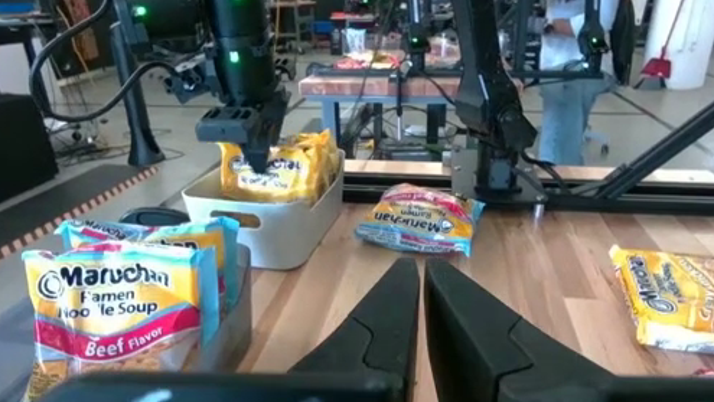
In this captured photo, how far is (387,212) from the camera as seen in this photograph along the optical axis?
549 millimetres

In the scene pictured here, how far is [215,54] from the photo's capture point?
0.454 metres

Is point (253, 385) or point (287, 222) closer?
point (253, 385)

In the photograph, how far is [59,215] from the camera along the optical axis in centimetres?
273.6

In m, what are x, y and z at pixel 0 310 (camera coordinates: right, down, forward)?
(-1.426, 0.439, 1.937)

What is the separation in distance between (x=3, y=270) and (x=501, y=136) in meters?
2.465

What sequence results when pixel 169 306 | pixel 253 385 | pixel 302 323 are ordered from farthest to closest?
pixel 302 323 → pixel 169 306 → pixel 253 385

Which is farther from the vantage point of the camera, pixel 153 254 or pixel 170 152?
pixel 170 152

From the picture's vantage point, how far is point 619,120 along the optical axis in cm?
381.4

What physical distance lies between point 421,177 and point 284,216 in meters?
0.283

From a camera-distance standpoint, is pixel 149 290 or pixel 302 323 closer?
pixel 149 290

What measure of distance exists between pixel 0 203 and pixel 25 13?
1857 millimetres

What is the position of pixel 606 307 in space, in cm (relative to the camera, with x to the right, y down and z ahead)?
(23.6, 10.1, 42.7)

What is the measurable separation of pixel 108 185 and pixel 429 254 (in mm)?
3112

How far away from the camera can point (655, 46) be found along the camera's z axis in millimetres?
4832

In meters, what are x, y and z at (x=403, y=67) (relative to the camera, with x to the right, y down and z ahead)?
(0.171, -0.493, 1.709)

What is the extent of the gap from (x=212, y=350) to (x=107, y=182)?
3247 mm

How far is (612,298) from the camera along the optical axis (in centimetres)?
43.9

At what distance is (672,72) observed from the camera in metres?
4.863

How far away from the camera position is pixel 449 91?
1.605 meters

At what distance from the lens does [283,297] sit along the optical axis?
0.468m

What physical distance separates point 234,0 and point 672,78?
582.2 cm

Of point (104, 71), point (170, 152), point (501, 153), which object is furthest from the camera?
point (104, 71)
